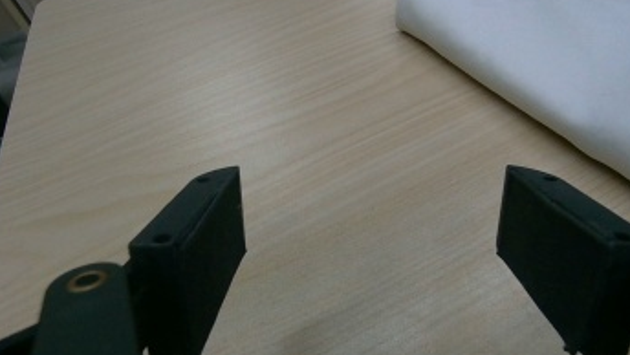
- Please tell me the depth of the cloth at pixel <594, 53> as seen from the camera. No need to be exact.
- About 16 cm.
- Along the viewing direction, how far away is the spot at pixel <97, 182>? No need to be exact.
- About 19 cm.
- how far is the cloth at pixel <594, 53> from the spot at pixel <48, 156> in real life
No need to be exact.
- About 27 cm.
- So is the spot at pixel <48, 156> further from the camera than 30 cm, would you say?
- No.
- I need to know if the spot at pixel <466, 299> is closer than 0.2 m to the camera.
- Yes.
